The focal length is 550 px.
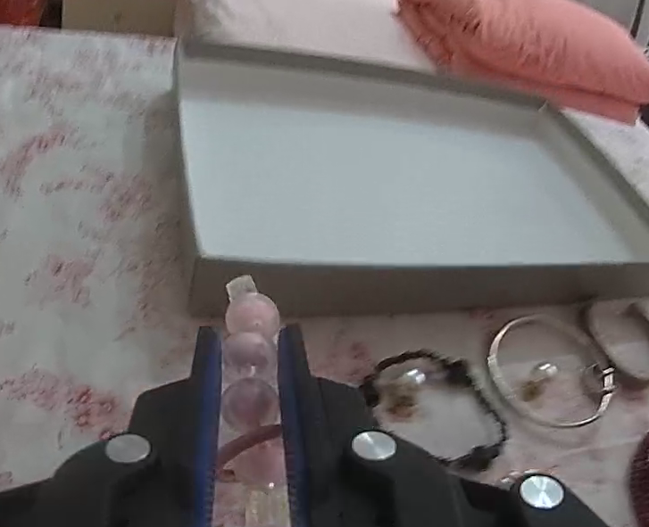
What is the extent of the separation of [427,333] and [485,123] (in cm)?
25.1

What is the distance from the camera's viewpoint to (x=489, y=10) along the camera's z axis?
1213 millimetres

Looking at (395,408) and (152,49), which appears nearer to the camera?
(395,408)

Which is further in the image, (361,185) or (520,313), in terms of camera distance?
(361,185)

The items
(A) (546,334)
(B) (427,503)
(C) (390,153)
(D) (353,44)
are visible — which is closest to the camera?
(B) (427,503)

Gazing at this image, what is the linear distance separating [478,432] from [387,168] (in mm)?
183

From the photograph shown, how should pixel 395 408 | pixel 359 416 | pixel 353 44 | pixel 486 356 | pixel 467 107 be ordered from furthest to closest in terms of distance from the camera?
1. pixel 353 44
2. pixel 467 107
3. pixel 486 356
4. pixel 395 408
5. pixel 359 416

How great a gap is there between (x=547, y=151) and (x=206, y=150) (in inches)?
11.62

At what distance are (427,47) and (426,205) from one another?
1252 millimetres

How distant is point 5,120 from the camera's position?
281 mm

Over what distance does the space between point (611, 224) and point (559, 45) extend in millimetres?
1064

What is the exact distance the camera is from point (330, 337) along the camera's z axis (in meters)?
0.237

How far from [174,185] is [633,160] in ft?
1.529

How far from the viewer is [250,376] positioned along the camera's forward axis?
12.0 cm

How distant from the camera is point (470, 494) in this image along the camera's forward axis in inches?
2.90

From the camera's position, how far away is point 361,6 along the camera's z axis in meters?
1.564

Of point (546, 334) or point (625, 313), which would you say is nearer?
point (546, 334)

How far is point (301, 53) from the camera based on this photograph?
36.6 cm

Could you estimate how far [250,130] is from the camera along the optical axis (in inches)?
13.15

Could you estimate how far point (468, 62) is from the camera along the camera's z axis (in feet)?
4.134

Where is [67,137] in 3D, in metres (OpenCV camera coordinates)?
(-0.147, -0.071, 0.285)

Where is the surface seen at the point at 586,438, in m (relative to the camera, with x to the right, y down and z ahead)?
(0.126, 0.085, 0.232)

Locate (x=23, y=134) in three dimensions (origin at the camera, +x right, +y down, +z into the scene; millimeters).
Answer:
(-172, -73, 276)
